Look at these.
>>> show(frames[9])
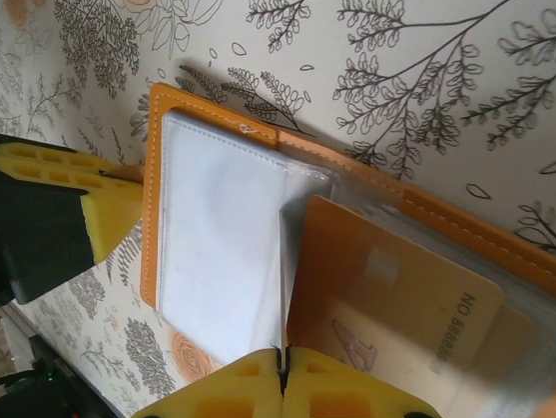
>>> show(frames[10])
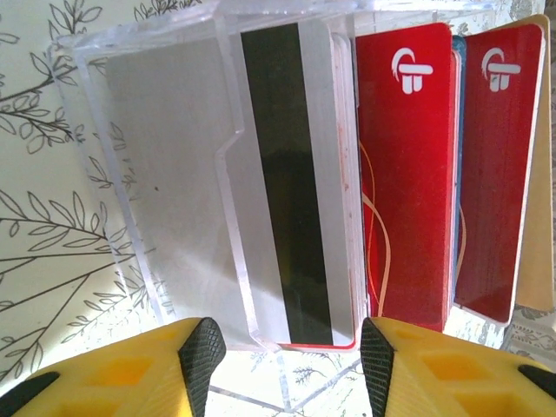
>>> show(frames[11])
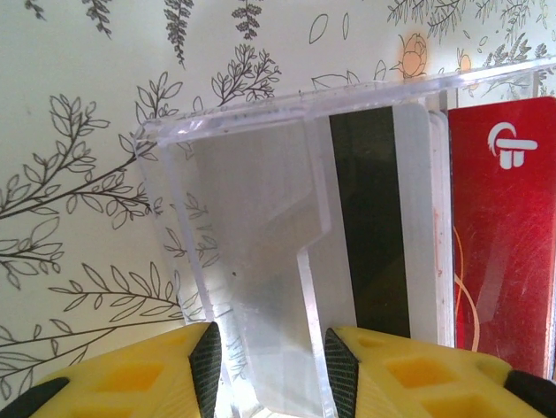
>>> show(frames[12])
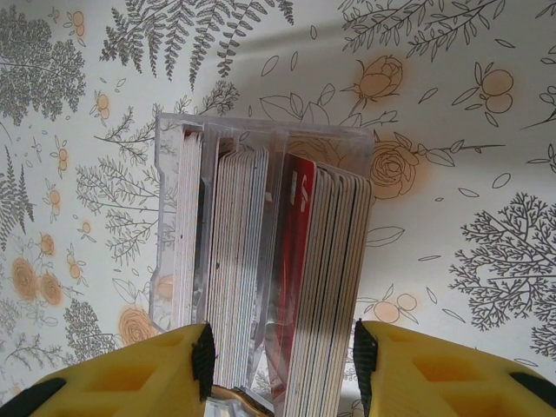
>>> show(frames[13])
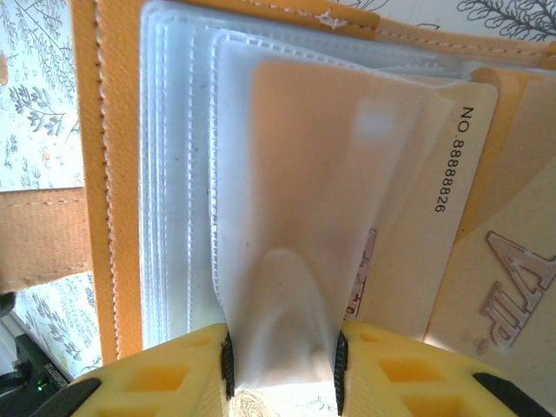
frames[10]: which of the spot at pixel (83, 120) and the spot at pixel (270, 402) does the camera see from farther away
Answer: spot at pixel (270, 402)
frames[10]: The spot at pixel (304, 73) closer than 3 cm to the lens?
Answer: no
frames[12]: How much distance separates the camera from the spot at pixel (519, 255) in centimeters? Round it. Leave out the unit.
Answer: 13
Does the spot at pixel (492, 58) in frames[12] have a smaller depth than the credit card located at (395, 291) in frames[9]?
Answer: no
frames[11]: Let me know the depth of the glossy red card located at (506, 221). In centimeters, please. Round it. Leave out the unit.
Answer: 8
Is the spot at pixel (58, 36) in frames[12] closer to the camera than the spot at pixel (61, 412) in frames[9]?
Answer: yes
